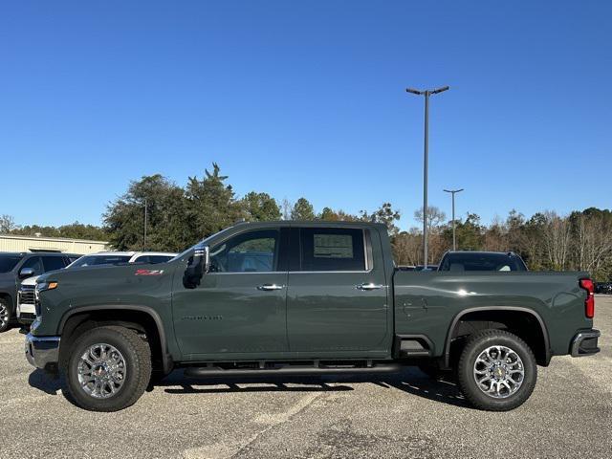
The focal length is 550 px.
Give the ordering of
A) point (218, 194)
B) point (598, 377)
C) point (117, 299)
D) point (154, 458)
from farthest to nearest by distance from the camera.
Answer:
point (218, 194), point (598, 377), point (117, 299), point (154, 458)

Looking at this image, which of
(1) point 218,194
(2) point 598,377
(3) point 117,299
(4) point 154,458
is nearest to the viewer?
(4) point 154,458

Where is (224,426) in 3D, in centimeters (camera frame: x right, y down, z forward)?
(-78, 189, 523)

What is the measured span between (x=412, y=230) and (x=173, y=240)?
3595 cm

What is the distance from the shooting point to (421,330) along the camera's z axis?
5789 millimetres

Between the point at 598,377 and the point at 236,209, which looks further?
the point at 236,209

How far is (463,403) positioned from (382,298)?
160 centimetres

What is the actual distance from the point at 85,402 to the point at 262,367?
1.86 metres

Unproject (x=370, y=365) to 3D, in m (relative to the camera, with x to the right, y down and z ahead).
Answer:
(0.69, 1.46, 5.87)

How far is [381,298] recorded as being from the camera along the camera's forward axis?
5758 millimetres

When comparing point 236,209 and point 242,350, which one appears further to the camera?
point 236,209

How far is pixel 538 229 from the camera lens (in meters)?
69.4

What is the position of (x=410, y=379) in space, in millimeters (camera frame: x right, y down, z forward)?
(1429, 2043, 7449)

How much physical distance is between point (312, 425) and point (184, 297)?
1.82 metres

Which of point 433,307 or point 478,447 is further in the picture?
point 433,307

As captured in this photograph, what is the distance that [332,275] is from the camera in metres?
5.81

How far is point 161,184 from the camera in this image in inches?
2151

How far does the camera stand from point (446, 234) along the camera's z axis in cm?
7212

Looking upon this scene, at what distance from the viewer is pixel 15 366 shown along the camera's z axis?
26.5 ft

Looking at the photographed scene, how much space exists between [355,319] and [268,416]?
4.35 feet

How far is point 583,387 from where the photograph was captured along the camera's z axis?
6.95 metres

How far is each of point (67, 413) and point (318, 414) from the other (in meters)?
2.61

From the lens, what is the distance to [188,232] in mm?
50250
